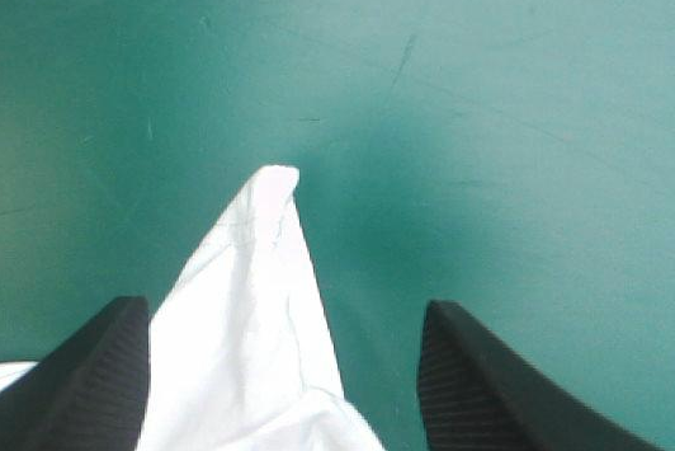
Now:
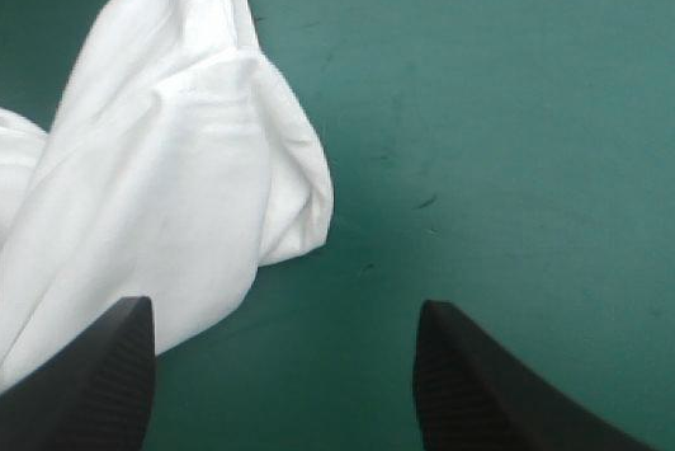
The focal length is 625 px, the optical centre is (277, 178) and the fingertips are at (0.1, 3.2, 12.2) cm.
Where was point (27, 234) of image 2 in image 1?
out of view
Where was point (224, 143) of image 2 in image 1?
out of view
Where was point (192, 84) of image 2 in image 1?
[252, 450]
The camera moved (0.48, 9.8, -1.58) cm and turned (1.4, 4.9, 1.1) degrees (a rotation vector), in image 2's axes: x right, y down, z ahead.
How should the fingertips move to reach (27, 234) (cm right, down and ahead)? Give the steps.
Same point in image 1: out of view, so can't triangulate
Depth by eye ≈ 18.7 cm
Right of the camera = (x - centre x) * depth / focal length = (27 - 277) * 18.7 / 625 = -7.5 cm
Down from the camera = (y - centre y) * depth / focal length = (234 - 178) * 18.7 / 625 = 1.7 cm
Offset = (right, down, depth) - fingertips = (-7.5, 1.7, 18.7) - (0.1, 3.2, 12.2) = (-7.6, -1.5, 6.5) cm
Between the fingers? no
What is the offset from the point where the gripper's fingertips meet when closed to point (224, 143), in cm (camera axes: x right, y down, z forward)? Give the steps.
Same point in image 1: out of view, so can't triangulate
Depth by eye ≈ 19.7 cm
Right of the camera = (x - centre x) * depth / focal length = (224 - 277) * 19.7 / 625 = -1.7 cm
Down from the camera = (y - centre y) * depth / focal length = (143 - 178) * 19.7 / 625 = -1.1 cm
Offset = (right, down, depth) - fingertips = (-1.7, -1.1, 19.7) - (0.1, 3.2, 12.2) = (-1.8, -4.3, 7.5) cm
Between the fingers? no
